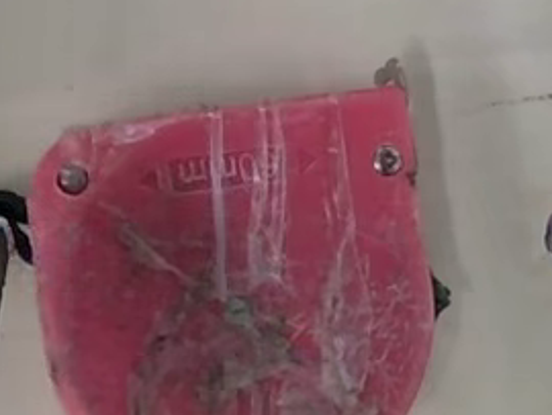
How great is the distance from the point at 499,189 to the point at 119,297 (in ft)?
0.22

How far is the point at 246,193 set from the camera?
114 mm

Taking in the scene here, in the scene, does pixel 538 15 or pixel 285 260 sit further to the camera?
pixel 538 15

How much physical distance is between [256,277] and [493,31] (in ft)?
0.21

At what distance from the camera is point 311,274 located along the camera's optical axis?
0.377ft

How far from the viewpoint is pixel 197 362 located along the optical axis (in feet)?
0.36

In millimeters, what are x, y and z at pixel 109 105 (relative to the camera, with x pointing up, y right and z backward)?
(16, -27, -124)

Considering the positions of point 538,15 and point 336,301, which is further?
point 538,15

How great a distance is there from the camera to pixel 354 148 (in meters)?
0.12

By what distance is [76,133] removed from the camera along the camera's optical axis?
0.11m

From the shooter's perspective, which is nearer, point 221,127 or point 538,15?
point 221,127

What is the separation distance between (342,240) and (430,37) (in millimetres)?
43

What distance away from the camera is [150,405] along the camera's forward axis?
0.11 metres

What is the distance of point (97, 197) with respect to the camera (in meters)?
0.11

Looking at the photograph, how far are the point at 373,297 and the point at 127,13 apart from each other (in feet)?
0.19

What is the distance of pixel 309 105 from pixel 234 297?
0.03 m

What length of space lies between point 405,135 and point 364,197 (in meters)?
0.01

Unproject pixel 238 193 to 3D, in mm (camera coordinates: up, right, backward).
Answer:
(2, -6, -114)

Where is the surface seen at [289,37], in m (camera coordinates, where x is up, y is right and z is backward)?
(0.028, 0.002, -0.132)

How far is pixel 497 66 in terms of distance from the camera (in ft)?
0.46

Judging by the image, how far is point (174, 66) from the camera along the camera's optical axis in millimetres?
127
